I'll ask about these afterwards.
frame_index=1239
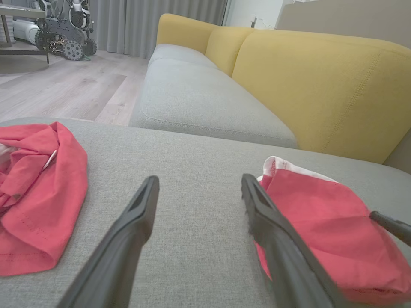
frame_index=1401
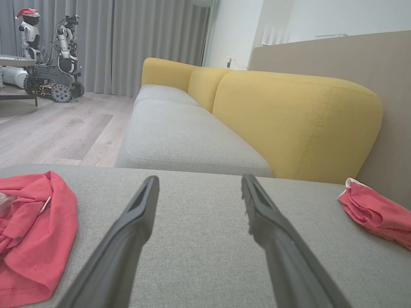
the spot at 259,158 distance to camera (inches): 32.4
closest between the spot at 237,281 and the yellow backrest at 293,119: spot at 237,281
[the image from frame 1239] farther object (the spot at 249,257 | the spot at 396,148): spot at 396,148
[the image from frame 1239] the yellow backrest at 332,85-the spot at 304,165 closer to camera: spot at 304,165
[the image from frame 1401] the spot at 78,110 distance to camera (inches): 85.1
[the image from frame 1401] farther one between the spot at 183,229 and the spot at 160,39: spot at 160,39
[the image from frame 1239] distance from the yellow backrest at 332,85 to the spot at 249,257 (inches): 26.3
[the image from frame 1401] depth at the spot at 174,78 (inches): 107.7
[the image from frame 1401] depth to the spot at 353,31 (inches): 48.5
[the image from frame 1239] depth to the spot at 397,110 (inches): 25.1
